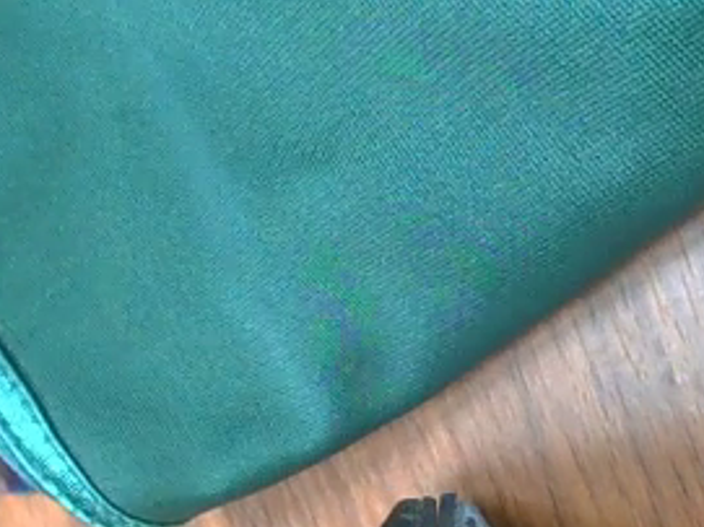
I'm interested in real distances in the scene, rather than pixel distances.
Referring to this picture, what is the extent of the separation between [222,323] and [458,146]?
44mm

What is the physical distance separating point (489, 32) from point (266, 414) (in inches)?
2.43

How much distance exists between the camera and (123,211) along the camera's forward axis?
0.149 meters

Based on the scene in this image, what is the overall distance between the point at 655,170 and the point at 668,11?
0.018m

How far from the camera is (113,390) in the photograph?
0.154 metres

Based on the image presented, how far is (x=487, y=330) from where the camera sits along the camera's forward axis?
13.2 cm

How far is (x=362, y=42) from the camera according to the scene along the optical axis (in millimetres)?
125

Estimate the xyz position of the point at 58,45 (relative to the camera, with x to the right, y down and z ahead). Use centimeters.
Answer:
(-4.0, -2.9, 14.9)

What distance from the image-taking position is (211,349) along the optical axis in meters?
0.146

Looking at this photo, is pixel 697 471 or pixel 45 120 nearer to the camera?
pixel 697 471

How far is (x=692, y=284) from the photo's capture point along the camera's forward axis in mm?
125

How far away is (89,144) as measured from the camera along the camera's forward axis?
149 mm

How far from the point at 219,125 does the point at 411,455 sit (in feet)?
0.184

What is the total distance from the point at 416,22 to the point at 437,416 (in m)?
0.059

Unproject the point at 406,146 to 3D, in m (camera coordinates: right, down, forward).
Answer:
(0.007, -0.014, 0.125)

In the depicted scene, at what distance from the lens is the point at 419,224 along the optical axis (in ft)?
0.417

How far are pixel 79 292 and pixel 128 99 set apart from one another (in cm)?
2.9

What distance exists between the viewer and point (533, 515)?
0.464ft

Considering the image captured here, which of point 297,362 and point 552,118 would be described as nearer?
point 552,118

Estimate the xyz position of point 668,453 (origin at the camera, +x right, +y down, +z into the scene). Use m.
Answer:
(0.041, 0.024, 0.128)

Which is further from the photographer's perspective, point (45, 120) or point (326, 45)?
point (45, 120)
